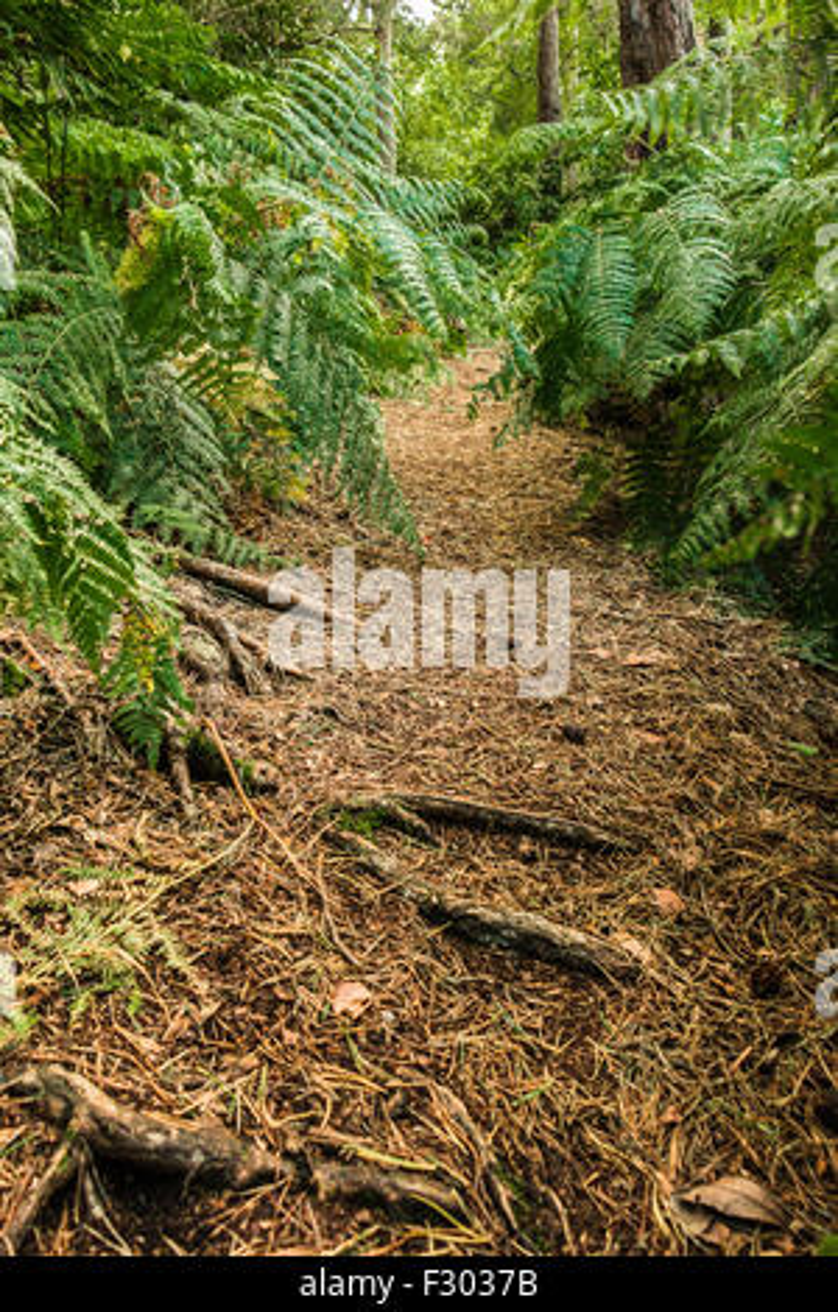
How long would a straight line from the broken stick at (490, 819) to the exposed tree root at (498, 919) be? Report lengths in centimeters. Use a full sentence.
The distance separating the broken stick at (490, 819) and the exposed tree root at (498, 919) is roughly 20.2 cm.

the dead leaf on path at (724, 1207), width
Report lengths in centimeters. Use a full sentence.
The real width of the dead leaf on path at (724, 1207) is roughly 5.9 cm.

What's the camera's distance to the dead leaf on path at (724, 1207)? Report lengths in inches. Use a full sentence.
The estimated depth of the dead leaf on path at (724, 1207) from the camera is 33.2 in.

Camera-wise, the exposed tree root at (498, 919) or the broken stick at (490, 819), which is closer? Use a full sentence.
Of the exposed tree root at (498, 919) and the broken stick at (490, 819), the shallower in depth is the exposed tree root.

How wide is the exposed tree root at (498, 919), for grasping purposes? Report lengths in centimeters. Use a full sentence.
The true width of the exposed tree root at (498, 919) is 4.5 cm.

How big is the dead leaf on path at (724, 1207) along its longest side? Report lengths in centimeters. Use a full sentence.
The true length of the dead leaf on path at (724, 1207), not its pixel size, is 10.3 cm.

